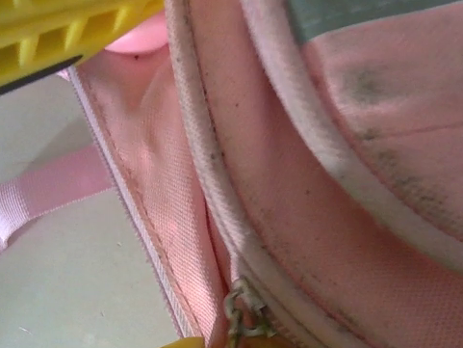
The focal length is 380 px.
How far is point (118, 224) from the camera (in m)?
0.189
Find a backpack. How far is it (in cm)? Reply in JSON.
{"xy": [272, 207], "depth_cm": 7.8}
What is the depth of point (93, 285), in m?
0.191
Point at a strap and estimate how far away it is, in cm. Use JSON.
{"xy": [78, 175], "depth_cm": 19.2}
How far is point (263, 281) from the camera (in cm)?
7.6
